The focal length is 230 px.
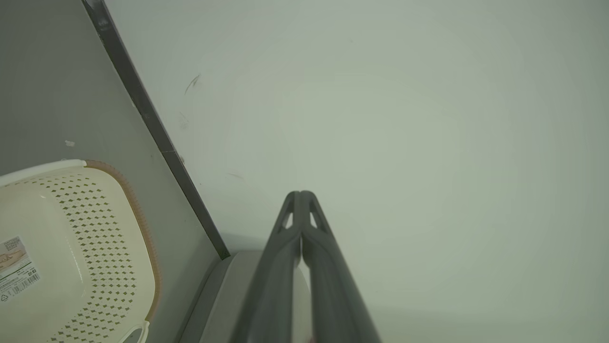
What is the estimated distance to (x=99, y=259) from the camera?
1.293ft

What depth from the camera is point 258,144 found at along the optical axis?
583 millimetres

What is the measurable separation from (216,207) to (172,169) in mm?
176

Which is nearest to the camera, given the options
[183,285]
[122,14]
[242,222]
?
[122,14]

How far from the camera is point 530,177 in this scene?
50.8cm

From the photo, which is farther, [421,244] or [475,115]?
[421,244]

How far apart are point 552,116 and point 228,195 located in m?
0.780

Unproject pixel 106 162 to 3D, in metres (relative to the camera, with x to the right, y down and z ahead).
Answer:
(-0.398, -0.004, 0.466)

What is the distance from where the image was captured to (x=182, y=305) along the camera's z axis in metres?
0.641

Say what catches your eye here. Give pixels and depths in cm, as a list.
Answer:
- wall (428, 119): 47.6 cm

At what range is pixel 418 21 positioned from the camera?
1.261 ft

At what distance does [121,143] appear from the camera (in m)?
0.503

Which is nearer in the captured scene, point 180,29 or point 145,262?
point 145,262

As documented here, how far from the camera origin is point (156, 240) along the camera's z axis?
1.886ft

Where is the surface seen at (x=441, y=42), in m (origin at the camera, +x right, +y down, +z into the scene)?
(0.238, -0.211, 0.394)

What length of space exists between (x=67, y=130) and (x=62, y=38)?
0.164 metres

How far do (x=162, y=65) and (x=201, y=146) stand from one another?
207mm

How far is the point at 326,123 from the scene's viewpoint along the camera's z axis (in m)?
0.528
